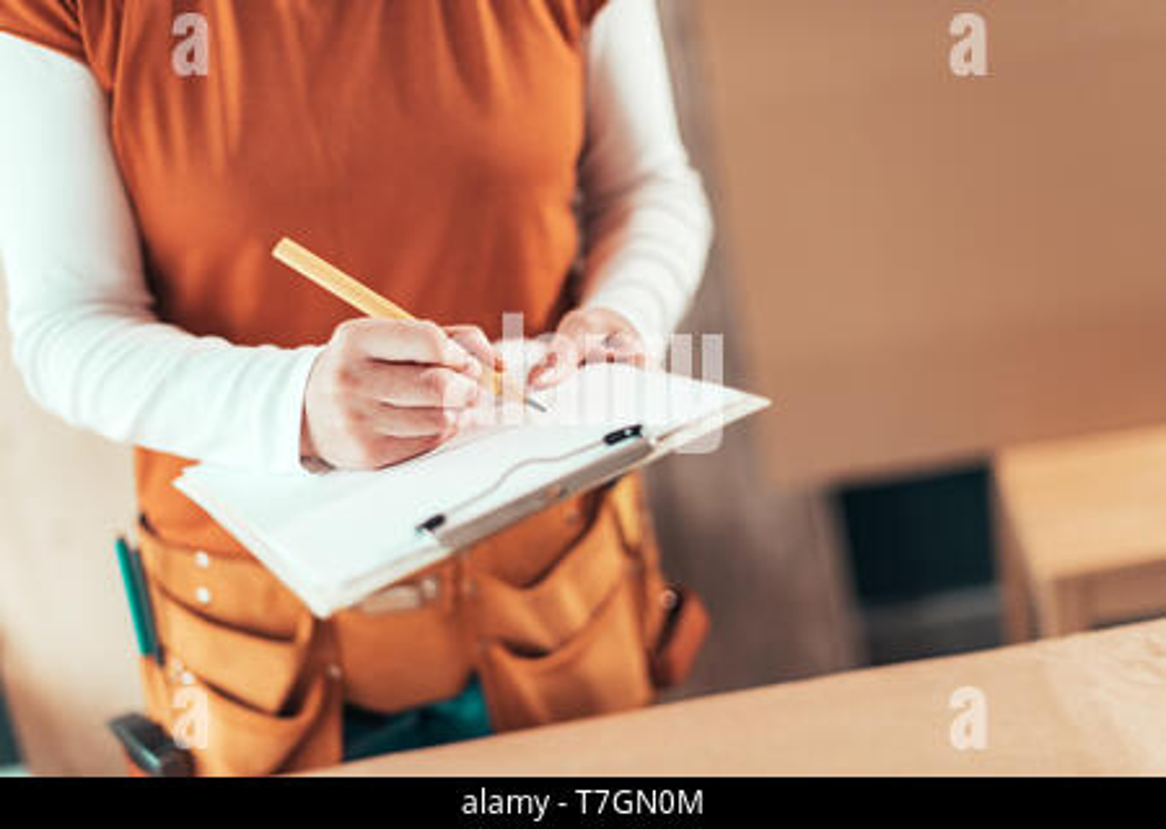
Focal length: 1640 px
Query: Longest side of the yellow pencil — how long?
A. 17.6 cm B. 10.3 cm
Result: A
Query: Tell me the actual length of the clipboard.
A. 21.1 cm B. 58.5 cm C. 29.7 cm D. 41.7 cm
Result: C
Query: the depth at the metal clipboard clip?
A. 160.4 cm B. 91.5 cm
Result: B
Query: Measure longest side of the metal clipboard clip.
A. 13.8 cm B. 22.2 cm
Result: A
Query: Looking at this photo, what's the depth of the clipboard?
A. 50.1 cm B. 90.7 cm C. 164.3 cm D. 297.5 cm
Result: B
